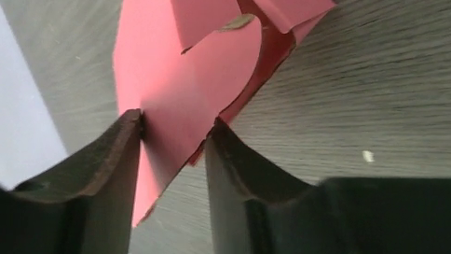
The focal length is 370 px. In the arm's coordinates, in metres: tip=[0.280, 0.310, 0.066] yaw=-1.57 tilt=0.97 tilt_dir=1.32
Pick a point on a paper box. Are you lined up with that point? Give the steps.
Paper box: pixel (196, 22)
Spot straight below the gripper: (171, 122)
Gap right in the picture ~ 0.011 m
Gap up in the picture ~ 0.050 m
Picture right, in the arm's axes = (cos(yaw), sin(yaw)) = (cos(-1.57), sin(-1.57)) = (0.001, -1.000)
Picture up, in the arm's axes = (-sin(yaw), cos(yaw)) = (1.000, 0.001)
Move = gap right * picture right + gap up * picture up = 0.011 * (0.001, -1.000) + 0.050 * (1.000, 0.001) = (0.050, -0.011) m
New position = tip + move = (0.280, 0.310) + (0.050, -0.011) = (0.330, 0.299) m
Length of the move = sqrt(0.050**2 + (-0.011)**2) = 0.051 m
Lined up (within 0.02 m)? 0.051 >= 0.02, so no
